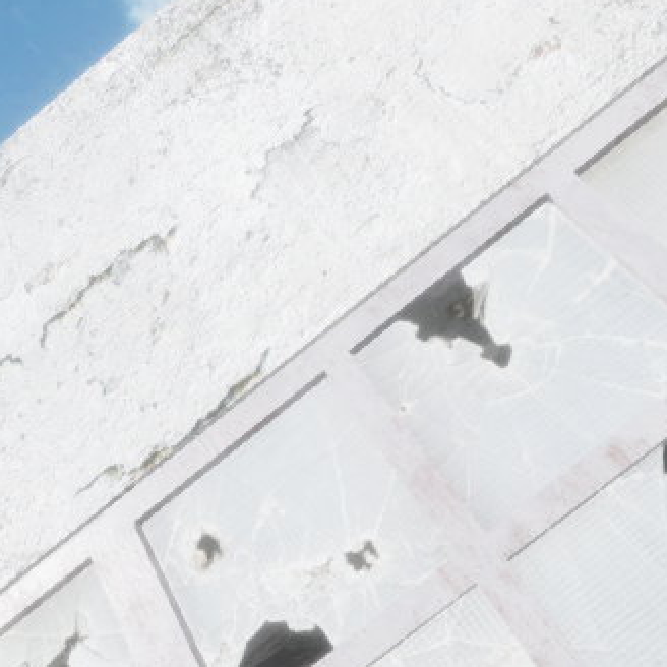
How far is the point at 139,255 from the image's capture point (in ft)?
12.3

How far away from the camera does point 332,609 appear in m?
12.6

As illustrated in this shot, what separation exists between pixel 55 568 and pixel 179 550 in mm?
4789

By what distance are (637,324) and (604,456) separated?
354 inches

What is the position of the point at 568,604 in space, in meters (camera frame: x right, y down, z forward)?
(6.93, 8.02, 17.85)

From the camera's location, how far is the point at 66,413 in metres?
3.47

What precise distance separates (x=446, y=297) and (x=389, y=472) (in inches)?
136

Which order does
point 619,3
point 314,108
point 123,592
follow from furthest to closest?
1. point 314,108
2. point 619,3
3. point 123,592

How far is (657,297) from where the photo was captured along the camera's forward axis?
2.62 meters

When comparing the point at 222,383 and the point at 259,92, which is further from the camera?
the point at 259,92

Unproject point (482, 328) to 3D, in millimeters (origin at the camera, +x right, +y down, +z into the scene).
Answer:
(1815, -26, 7776)

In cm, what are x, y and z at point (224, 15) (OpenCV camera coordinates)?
(-65, -193, 437)

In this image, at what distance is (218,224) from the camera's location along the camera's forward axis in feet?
11.9

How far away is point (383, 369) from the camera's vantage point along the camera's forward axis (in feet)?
23.7

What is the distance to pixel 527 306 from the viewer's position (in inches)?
314

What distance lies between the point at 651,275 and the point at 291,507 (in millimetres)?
6613

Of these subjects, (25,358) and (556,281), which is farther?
(556,281)

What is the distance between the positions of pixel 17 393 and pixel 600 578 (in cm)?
1843

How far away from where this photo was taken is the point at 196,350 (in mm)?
3318

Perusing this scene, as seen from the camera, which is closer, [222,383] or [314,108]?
[222,383]

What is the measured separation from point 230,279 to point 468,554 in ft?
6.02

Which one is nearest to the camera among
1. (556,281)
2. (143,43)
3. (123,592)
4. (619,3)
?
(123,592)

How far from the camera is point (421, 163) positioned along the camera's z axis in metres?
3.27
